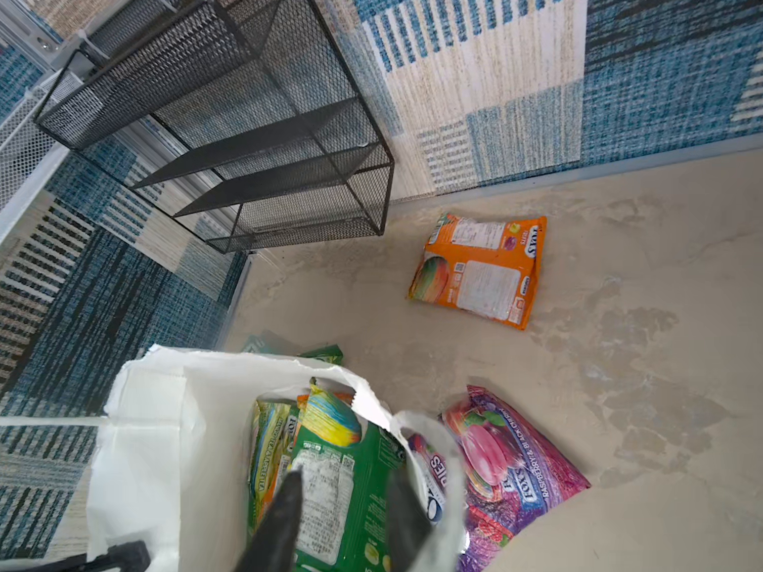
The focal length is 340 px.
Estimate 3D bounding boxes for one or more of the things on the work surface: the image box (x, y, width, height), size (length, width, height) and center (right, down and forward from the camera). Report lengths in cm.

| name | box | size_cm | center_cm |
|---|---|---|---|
| orange snack bag | [408, 213, 139, 117] | [14.0, 12.7, 4.0] | [12.3, -2.5, 45.8] |

